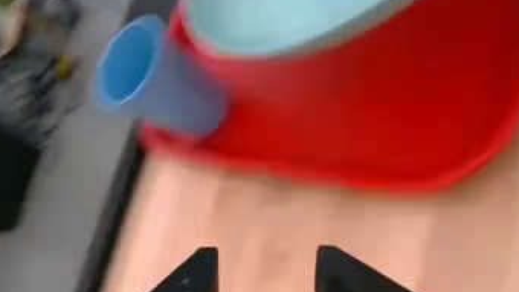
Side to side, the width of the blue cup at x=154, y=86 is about 7 cm.
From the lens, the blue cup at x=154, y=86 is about 38 cm away.
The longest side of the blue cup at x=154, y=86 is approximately 11 cm.
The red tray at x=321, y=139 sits 38 cm from the camera.
